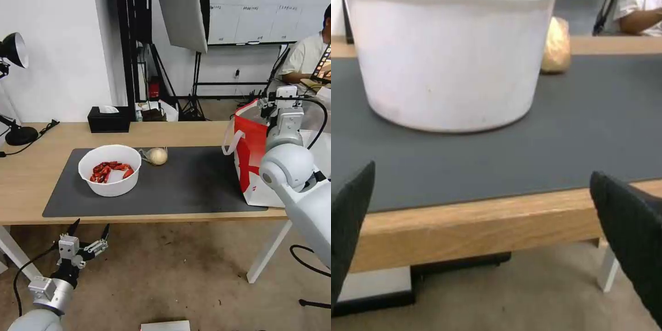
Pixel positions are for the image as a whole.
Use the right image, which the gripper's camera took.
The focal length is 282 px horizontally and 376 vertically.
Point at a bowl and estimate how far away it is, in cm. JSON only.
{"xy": [448, 52], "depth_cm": 23.6}
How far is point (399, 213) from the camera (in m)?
0.19
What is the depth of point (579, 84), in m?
0.44
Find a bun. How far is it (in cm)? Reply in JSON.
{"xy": [556, 45], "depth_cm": 44.8}
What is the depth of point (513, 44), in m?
0.25
